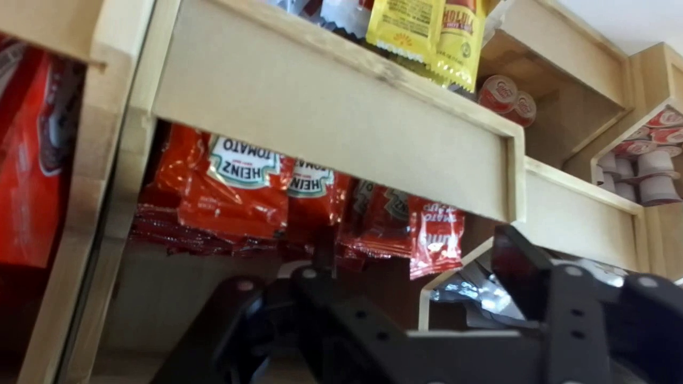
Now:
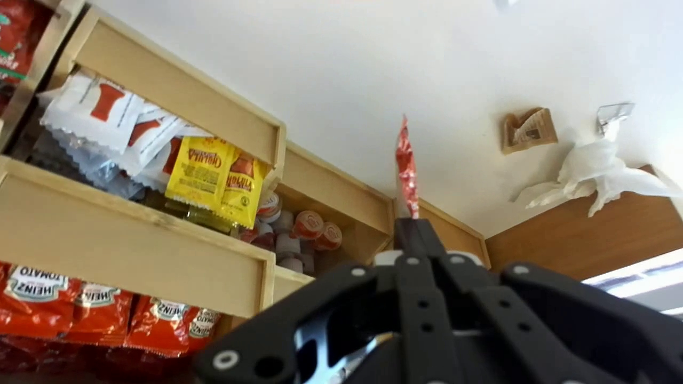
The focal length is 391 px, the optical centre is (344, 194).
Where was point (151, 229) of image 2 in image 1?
[373, 86]
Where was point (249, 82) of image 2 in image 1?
out of view
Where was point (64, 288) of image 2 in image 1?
[276, 170]
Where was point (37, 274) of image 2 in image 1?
[244, 150]
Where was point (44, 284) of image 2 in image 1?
[252, 164]
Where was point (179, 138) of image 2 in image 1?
out of view
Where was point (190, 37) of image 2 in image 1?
out of view
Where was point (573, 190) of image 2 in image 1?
out of view
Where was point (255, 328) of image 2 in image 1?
on the gripper
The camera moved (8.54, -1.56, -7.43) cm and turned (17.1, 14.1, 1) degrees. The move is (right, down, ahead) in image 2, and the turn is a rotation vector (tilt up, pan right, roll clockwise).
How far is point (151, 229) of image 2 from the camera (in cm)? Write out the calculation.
Match in image 1: (373, 86)
Lens distortion: small
With the camera's turn undone = (373, 86) rotated by (-17.1, -14.1, -1) degrees = (275, 206)
Parallax in x = 275 - 151 = 124 px
Pixels from centre = 275 - 344 = -69 px
Depth = (focal length * move right - pixels from centre * move ahead) / parallax = (391 * 8.54 - (-69) * (-7.43)) / 124 = (3339.14 - 512.67) / 124 = 2826.47 / 124 = 22.8 cm
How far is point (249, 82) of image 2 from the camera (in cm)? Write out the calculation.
Match in image 1: out of view, so can't triangulate
Depth by eye: about 31.1 cm
